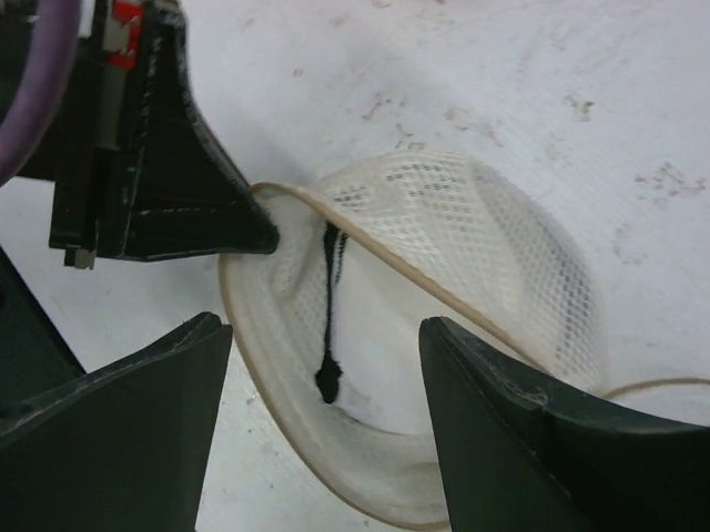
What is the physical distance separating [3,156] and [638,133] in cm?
32.8

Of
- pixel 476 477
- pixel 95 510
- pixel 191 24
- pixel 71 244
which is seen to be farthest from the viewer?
pixel 191 24

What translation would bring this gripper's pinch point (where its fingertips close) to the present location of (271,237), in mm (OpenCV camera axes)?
(-31, -32, 86)

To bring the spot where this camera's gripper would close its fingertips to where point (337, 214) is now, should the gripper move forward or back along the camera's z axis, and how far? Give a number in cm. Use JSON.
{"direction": "forward", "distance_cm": 6.6}

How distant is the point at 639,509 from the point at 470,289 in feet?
0.575

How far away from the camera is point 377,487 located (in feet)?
0.741

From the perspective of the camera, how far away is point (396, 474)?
227mm

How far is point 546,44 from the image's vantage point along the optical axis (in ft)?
1.053

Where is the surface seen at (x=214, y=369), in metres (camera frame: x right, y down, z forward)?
(-0.040, 0.029, 0.134)

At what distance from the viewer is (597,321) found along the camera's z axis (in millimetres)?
282

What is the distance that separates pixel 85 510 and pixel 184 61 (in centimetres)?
14.5

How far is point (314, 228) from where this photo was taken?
0.755ft

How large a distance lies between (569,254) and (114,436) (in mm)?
276

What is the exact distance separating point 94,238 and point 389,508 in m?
0.174

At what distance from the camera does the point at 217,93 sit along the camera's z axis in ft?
1.106

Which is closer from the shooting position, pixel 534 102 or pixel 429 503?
pixel 429 503

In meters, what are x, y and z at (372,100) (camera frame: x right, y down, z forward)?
(0.011, -0.112, 0.324)

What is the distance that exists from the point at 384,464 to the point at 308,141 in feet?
0.678

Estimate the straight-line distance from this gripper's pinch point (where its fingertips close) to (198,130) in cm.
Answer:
9.2

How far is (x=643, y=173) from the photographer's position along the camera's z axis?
29.8 cm

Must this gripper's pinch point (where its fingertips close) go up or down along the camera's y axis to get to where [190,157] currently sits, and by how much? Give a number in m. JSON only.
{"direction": "up", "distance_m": 0.062}

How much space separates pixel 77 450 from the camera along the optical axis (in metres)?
0.061

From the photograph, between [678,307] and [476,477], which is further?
[678,307]

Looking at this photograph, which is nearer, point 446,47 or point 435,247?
point 435,247

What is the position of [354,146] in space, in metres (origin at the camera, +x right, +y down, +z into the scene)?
(-0.001, -0.079, 0.319)

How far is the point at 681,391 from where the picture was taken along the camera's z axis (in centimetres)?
27.1

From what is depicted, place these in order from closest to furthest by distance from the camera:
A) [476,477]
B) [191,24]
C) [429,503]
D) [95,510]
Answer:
[95,510] → [476,477] → [429,503] → [191,24]
